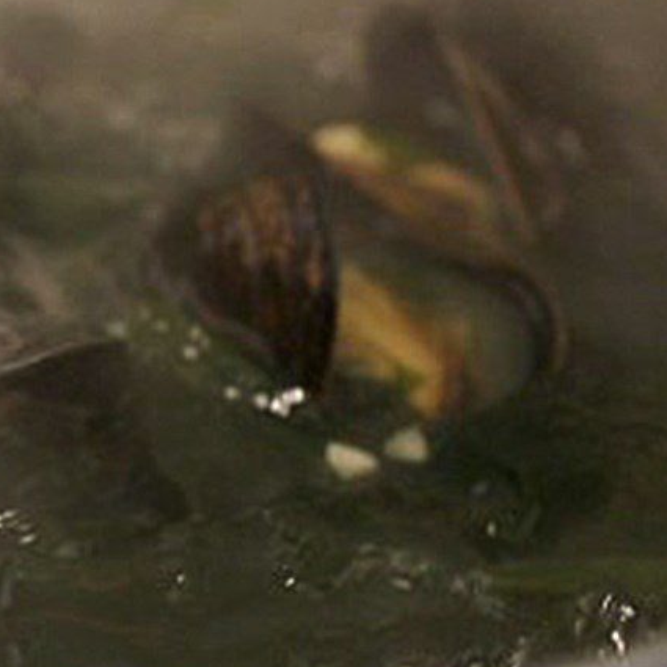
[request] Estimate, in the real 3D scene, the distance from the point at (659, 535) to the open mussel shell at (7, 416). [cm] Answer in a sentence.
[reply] Measured in 3D, the distance from the point at (659, 535) to the open mussel shell at (7, 416) is 8.2 centimetres.
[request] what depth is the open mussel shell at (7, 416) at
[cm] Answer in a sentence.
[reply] Seen from the camera, the open mussel shell at (7, 416) lies at a depth of 48.6 centimetres.
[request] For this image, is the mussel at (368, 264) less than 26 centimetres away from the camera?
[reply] No.
